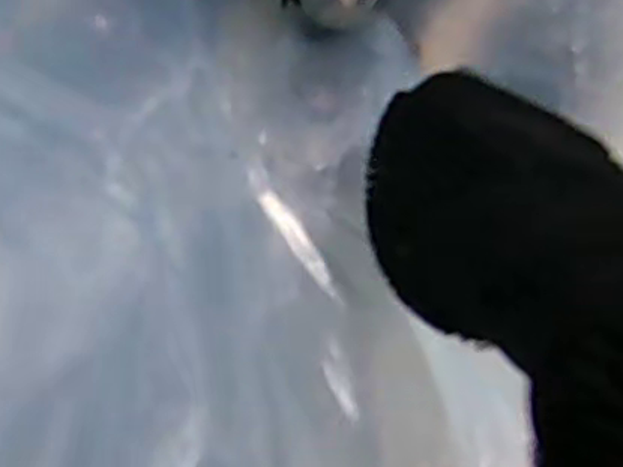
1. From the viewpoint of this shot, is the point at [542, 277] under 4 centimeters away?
no
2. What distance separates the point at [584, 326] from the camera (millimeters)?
67 millimeters
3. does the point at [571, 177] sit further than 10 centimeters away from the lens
no
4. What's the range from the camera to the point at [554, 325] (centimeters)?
6.9 centimeters
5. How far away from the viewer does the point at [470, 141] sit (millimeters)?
84 millimeters
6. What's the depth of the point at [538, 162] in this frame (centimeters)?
8.0 centimeters
